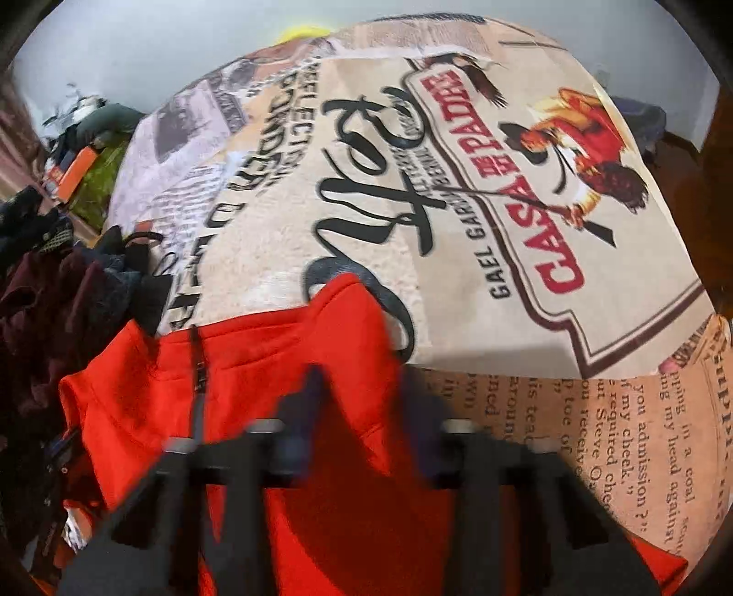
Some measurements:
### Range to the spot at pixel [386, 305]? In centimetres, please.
about 13.4cm

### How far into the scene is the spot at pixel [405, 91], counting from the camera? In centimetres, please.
about 21.9cm

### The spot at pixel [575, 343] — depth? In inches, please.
about 4.7in

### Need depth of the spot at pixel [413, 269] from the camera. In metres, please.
about 0.139m

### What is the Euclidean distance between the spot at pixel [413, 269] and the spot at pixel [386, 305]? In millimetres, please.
about 24mm

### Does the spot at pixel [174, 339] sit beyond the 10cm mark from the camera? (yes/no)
yes

